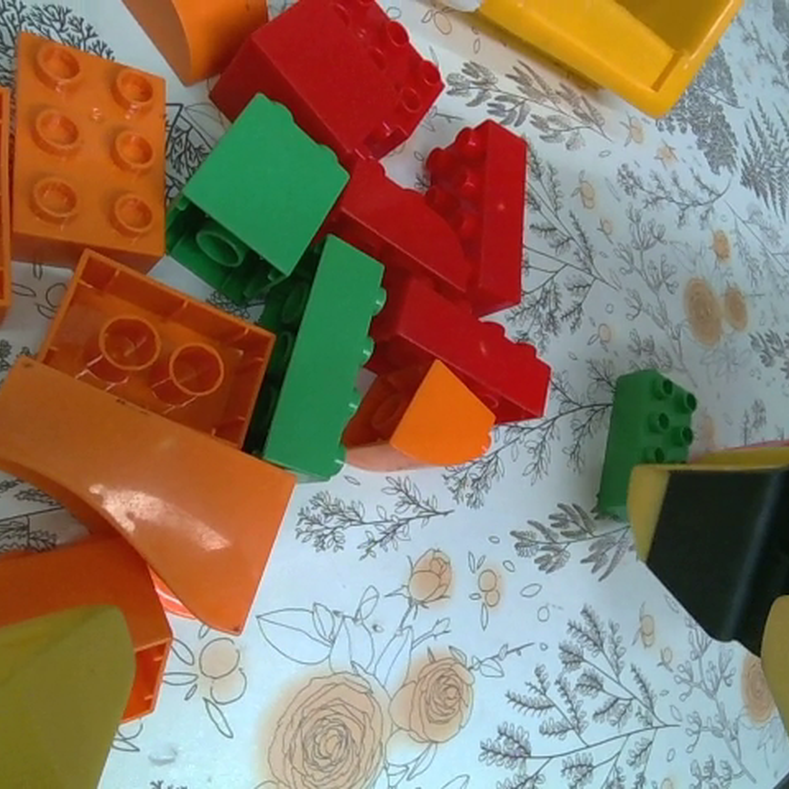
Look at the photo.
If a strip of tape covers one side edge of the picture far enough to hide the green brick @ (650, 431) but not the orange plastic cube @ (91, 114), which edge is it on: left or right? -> right
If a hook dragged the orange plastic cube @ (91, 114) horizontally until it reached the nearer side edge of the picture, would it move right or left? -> left
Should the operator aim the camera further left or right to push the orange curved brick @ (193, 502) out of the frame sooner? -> right
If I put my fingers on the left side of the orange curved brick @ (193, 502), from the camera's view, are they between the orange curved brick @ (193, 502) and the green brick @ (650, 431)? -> no
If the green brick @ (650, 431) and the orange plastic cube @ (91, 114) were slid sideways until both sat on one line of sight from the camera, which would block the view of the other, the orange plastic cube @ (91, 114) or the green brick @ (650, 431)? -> the orange plastic cube
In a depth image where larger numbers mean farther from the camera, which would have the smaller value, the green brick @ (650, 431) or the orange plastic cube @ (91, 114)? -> the orange plastic cube
